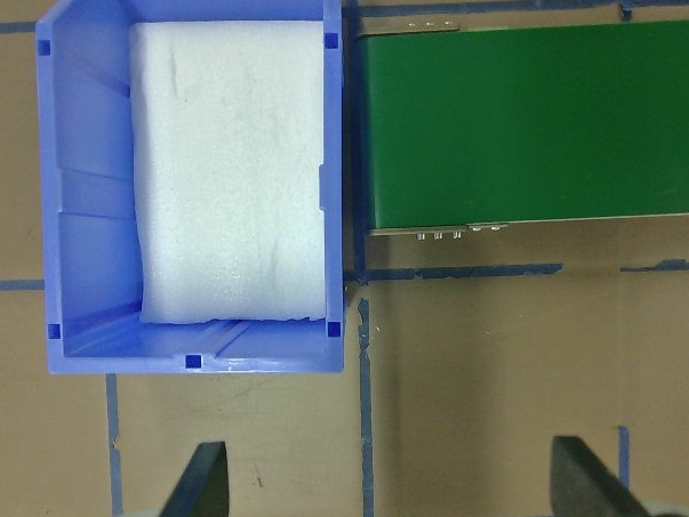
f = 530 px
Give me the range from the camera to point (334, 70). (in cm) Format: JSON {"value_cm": 34.6}
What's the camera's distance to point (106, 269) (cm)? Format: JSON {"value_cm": 41.7}
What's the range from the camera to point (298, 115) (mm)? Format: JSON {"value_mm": 451}
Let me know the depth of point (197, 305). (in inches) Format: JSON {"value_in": 18.0}
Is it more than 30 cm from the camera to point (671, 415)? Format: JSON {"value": true}
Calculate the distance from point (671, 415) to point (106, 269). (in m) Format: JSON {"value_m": 0.516}
